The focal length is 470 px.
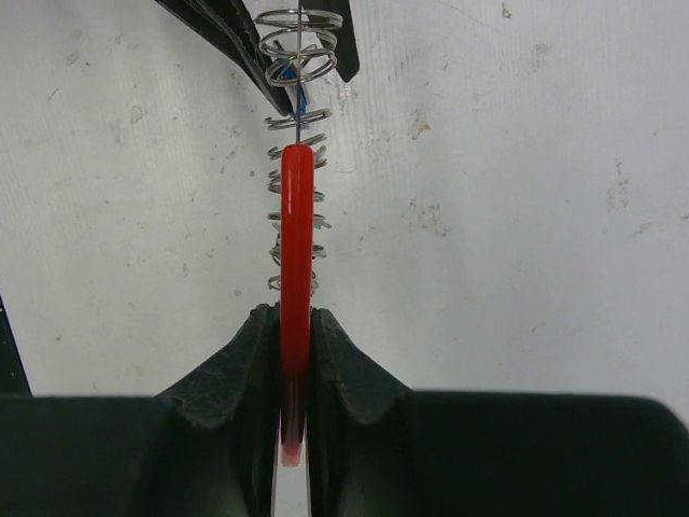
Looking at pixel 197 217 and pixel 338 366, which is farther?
pixel 197 217

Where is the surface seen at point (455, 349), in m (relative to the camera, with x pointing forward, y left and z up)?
(0.389, -0.090, -0.074)

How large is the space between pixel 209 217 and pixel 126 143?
0.268ft

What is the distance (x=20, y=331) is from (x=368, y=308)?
0.287m

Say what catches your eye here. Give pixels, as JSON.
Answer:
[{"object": "keyring", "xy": [296, 248]}]

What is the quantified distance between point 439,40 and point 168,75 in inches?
7.70

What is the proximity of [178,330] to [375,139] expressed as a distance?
21.6 centimetres

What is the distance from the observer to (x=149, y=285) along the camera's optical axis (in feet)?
1.182

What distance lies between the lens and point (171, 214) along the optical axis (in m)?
0.349

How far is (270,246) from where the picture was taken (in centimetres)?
36.0

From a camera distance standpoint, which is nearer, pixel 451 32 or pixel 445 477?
pixel 445 477

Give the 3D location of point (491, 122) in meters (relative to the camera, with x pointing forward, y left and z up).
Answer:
(0.351, -0.106, 0.099)

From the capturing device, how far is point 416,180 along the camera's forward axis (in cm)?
35.6

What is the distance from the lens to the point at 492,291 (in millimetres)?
380

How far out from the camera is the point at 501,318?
386mm

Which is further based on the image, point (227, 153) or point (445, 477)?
point (227, 153)

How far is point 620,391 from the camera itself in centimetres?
40.8

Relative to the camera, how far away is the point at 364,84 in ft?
1.110
